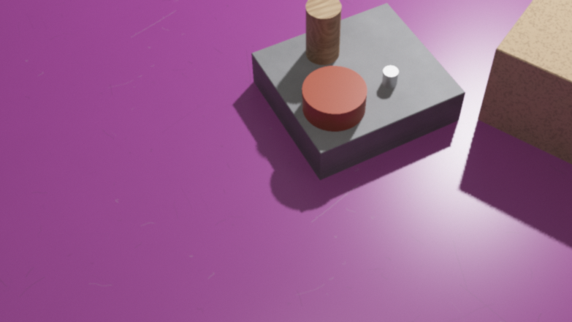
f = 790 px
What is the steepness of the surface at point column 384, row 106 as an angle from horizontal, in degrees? 0
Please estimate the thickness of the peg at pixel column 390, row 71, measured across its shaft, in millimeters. 12
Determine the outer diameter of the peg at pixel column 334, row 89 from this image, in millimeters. 49
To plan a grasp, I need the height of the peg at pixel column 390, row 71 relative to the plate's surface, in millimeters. 13
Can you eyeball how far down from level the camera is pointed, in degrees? 52
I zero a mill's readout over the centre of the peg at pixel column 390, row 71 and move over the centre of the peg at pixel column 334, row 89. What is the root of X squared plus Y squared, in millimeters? 51
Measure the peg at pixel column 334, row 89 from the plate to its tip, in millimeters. 20
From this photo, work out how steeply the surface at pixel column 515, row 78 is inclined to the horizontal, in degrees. 90
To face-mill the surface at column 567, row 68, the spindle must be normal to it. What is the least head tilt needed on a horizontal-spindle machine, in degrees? 90
